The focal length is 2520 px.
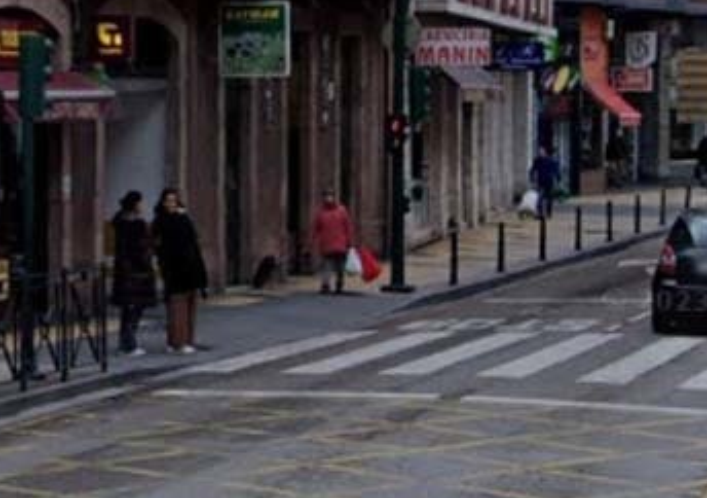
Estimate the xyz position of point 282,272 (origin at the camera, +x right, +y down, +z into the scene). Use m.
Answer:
(-1.00, 0.33, 35.61)

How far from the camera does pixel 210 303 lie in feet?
105

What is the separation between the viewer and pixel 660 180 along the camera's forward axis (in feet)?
239

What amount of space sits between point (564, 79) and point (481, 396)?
3944 cm

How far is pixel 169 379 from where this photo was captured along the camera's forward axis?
23.7m

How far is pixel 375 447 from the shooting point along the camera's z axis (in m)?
18.5

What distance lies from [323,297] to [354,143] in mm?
7230

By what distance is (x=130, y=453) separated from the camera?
1830 cm

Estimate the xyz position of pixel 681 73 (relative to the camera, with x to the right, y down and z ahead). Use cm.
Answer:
(876, -470, 6709)

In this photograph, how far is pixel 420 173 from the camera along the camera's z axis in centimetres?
4563

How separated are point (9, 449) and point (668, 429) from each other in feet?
17.1

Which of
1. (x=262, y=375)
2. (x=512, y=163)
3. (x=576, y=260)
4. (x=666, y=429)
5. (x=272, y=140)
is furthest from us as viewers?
(x=512, y=163)

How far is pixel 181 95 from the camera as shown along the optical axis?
32.0 metres

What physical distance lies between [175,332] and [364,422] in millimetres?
5967

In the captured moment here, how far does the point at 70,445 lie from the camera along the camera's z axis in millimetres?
18898

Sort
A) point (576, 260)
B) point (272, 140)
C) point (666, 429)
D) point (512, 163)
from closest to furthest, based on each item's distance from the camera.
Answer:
point (666, 429) < point (272, 140) < point (576, 260) < point (512, 163)

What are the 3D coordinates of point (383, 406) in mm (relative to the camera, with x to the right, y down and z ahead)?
(252, 1331, 21283)

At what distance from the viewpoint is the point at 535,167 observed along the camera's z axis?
55.0 metres

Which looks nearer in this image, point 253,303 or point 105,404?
point 105,404

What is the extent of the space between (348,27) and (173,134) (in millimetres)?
7832

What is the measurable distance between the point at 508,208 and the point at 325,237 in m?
24.7

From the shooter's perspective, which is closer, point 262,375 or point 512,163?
point 262,375

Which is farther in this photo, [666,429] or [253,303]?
[253,303]
